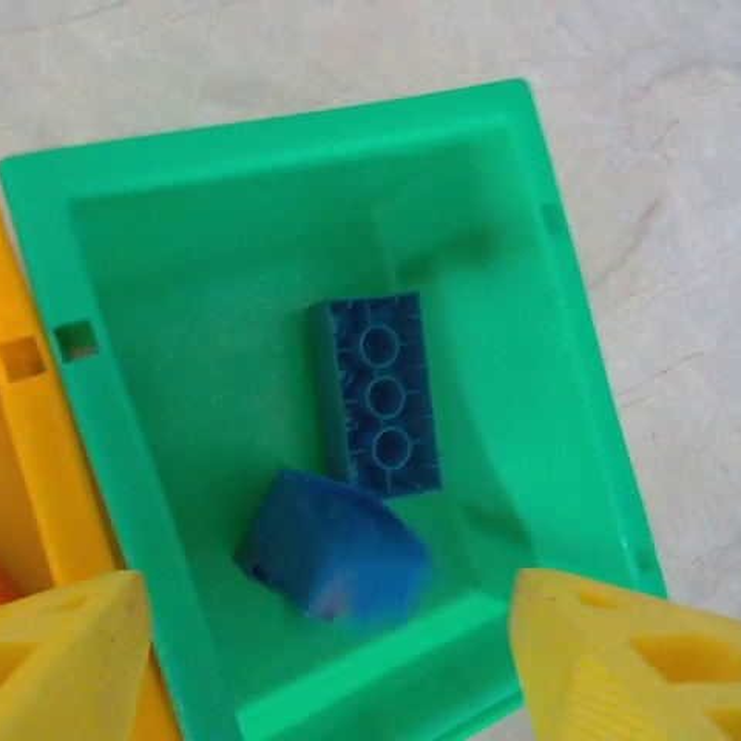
Prompt: Which side of the frame should the arm head for if it wants to touch the green bin near 257,130: right or left?
A) right B) left
Response: B

Prompt: Suppose the picture is drawn on a screen starting at its top row. Which shows up first, the blurred blue lego near 334,548 or the long blue lego near 377,389?
A) the long blue lego B) the blurred blue lego
Response: A

Prompt: If a hook dragged the green bin near 257,130 horizontally until it reached the nearer side edge of the picture, would it move right or left?
A) left B) right
Response: A

